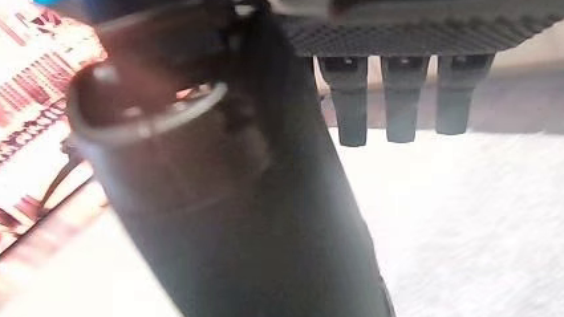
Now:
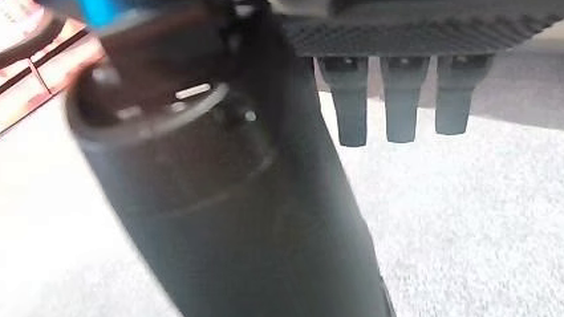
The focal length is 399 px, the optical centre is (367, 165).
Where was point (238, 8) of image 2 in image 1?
on the gripper
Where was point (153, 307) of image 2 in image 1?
out of view
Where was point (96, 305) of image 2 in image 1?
out of view
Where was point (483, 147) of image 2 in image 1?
out of view
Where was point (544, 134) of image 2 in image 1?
out of view
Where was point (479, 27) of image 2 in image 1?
on the gripper
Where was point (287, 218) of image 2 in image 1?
on the gripper
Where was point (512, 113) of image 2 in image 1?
out of view
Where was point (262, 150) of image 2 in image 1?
on the gripper
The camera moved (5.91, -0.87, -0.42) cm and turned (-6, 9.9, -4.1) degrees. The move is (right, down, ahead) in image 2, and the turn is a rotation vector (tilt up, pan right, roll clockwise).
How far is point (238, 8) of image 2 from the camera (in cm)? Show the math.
In image 1: it moves with the camera, so can't triangulate
Depth by eye ≈ 5.8 cm
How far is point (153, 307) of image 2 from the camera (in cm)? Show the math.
In image 1: out of view, so can't triangulate
Depth by eye ≈ 74.1 cm
